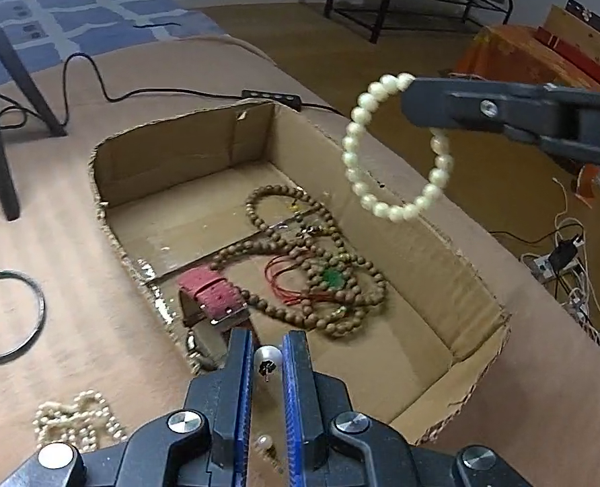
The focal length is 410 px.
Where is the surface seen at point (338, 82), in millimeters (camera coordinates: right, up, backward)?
(133, 532, -1303)

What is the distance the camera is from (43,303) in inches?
9.19

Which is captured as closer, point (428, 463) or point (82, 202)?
point (428, 463)

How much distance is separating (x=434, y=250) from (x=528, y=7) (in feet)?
9.67

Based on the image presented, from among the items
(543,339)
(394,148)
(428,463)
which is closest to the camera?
(428,463)

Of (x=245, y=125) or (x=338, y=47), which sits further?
(x=338, y=47)

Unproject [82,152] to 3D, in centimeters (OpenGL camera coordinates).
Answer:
(-20.1, 8.5, -34.1)

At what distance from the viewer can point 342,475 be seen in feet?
0.23

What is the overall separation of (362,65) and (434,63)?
46.7 centimetres

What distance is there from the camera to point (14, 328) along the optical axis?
0.22 m

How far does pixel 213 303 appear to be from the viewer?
0.20 meters

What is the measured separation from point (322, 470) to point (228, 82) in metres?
0.48

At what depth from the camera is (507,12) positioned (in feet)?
7.59

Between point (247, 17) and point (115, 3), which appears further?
point (247, 17)

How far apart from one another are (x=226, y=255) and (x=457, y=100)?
0.20 meters

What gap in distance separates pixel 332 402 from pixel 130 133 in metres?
0.24

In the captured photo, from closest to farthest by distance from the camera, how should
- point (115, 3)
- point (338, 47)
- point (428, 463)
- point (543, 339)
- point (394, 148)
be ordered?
point (428, 463), point (543, 339), point (115, 3), point (394, 148), point (338, 47)

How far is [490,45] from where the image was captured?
1334 mm

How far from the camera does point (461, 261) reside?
0.839 feet

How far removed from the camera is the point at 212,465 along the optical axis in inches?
2.79

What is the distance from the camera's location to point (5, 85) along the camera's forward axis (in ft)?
1.29

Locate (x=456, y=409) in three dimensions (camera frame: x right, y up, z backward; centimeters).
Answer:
(7.8, -8.1, -18.2)

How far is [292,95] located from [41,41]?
1.400 ft
